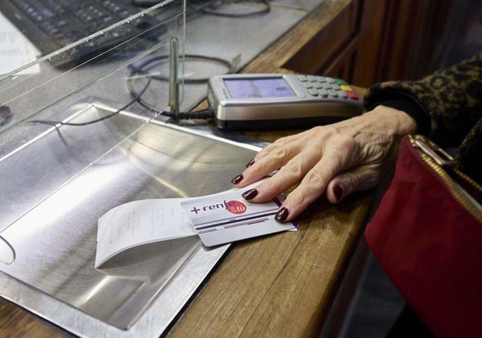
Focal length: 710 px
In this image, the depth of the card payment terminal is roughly 669 millimetres.
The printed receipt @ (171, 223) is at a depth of 557 millimetres.
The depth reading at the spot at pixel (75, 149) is 614 millimetres.
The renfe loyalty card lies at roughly 560 millimetres from the camera.
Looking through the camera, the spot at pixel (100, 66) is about 572 millimetres away.
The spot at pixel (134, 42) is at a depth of 601 millimetres.
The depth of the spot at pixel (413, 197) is 543 millimetres.
